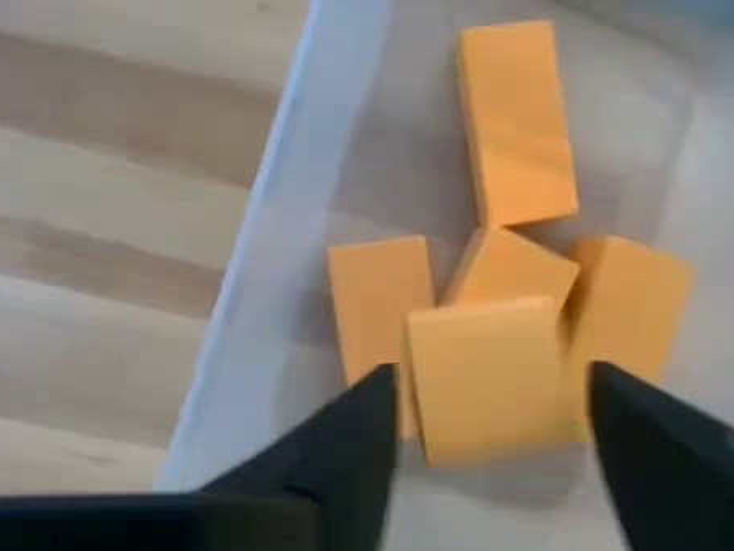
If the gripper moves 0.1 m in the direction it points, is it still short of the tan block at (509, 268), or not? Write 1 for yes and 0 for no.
0
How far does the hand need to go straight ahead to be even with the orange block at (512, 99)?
7.7 cm
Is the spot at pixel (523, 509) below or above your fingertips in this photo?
below
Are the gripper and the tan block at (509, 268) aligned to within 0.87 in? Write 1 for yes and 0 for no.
1
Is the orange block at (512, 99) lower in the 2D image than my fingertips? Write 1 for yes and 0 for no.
0
